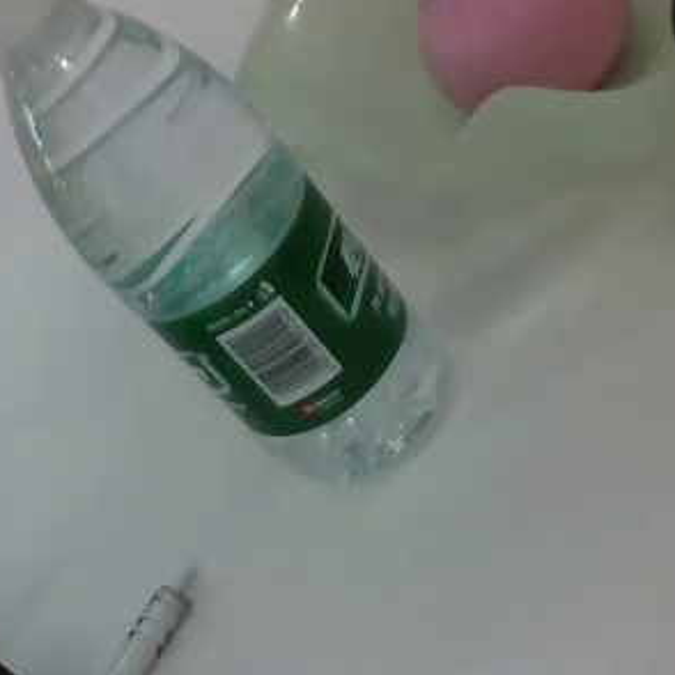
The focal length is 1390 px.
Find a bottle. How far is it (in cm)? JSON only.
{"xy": [157, 171], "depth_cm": 34.1}
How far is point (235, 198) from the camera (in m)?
0.35
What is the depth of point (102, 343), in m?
0.56
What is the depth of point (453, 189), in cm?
40.5
